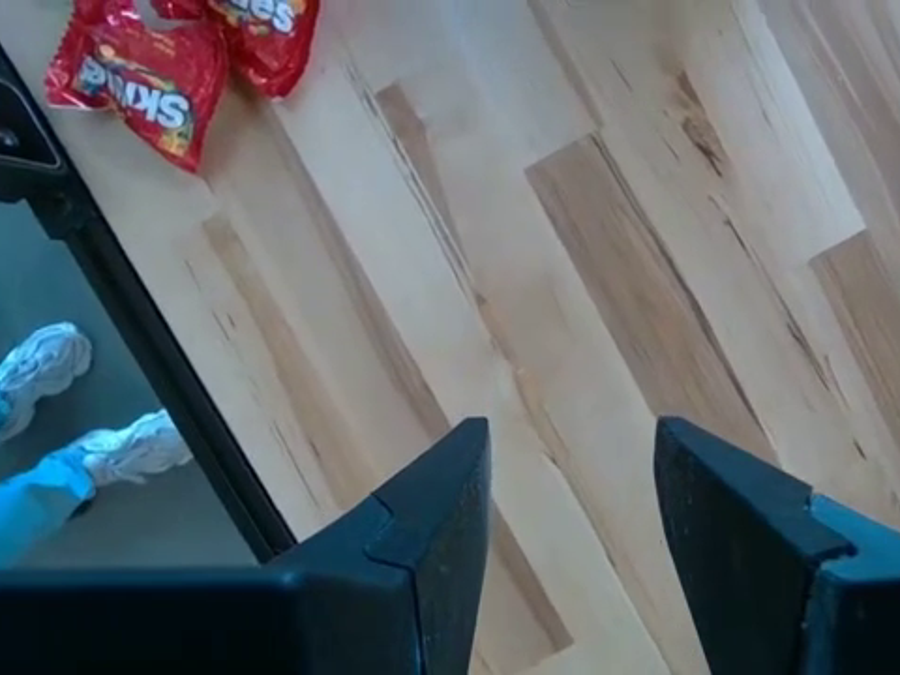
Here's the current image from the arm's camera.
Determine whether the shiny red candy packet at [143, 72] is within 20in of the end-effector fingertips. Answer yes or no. Yes.
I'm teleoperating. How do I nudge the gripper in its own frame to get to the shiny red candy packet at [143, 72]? 6.8in left, 2.8in up, 7.2in forward.
